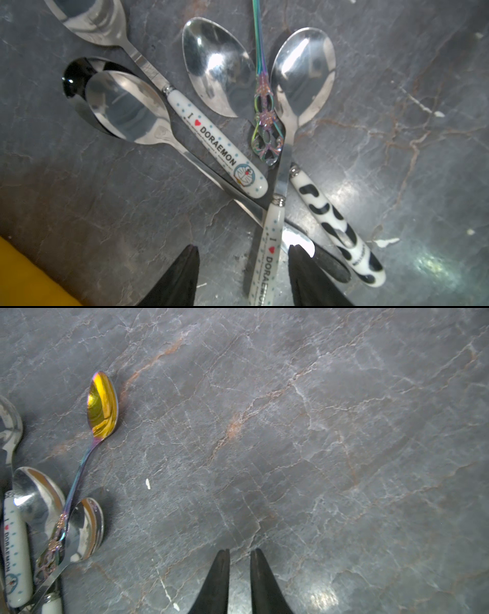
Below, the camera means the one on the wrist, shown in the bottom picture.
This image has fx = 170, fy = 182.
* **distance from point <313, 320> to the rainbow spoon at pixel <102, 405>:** 20.1 cm
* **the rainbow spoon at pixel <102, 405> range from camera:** 14.7 cm
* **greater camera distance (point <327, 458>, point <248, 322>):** point <248, 322>
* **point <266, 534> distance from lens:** 12.9 cm
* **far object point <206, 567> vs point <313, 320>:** point <313, 320>
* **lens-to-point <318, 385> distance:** 14.5 cm
